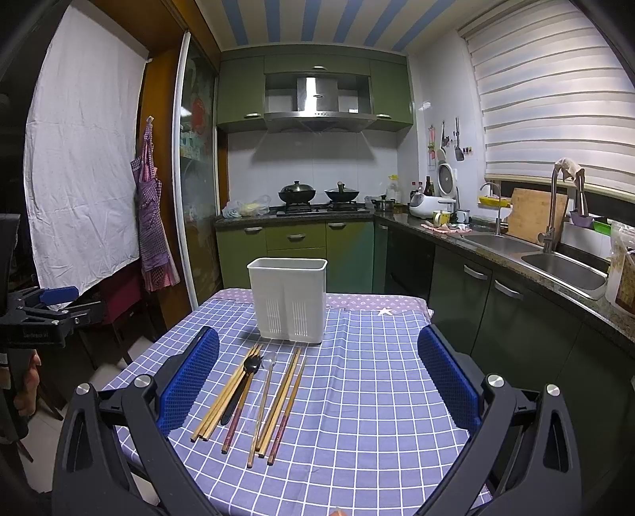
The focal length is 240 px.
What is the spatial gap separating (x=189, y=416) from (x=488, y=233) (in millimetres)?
1475

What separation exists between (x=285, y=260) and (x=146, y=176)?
3.970ft

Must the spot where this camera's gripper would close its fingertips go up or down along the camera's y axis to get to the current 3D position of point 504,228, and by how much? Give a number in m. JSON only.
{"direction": "up", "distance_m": 0.223}

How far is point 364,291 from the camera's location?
7.000 feet

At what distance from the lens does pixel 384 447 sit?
0.764 feet

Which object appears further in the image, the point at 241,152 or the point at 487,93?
the point at 241,152

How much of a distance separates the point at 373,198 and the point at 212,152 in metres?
1.526

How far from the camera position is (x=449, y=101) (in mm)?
1406

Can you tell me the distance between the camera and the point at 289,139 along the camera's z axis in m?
2.170

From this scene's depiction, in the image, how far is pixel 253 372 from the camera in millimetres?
382

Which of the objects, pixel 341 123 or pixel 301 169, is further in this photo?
pixel 301 169

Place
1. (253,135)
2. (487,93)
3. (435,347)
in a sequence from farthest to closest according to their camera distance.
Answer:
(253,135) > (487,93) > (435,347)

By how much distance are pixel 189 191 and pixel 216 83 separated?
3.725 feet

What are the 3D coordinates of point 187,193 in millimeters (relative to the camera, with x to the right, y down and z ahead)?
(-804, -433, 1343)

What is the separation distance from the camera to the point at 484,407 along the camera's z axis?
56mm

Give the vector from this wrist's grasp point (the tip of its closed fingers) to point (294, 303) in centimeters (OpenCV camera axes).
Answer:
(-4.0, 4.1, 31.7)

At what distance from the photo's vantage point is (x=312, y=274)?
0.419 meters

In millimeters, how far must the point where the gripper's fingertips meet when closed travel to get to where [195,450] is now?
276

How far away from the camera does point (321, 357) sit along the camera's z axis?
423mm

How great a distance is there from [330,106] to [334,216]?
40.06 inches

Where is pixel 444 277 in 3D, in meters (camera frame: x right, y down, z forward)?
(0.591, 0.069, 1.006)

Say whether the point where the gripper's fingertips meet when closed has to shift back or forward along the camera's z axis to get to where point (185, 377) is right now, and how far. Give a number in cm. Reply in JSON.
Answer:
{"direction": "back", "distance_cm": 5.0}

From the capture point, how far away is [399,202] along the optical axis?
233.5 cm

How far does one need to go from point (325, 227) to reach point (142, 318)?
166.2 cm

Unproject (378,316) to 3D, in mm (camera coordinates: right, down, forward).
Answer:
(151, 130, 559)

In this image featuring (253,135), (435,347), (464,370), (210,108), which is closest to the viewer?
(464,370)
